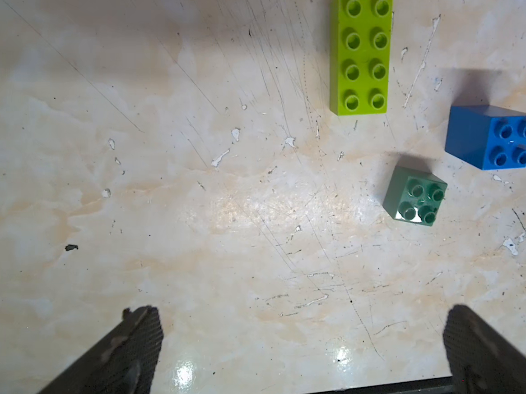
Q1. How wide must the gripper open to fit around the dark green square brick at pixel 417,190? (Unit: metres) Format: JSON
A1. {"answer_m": 0.036}

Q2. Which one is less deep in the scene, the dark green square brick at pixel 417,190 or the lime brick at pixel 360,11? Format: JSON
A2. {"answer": "lime brick"}

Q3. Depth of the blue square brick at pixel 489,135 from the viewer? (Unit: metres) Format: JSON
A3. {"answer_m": 0.182}

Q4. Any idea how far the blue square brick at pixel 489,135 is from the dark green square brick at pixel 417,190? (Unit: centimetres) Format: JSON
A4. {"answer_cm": 5.3}

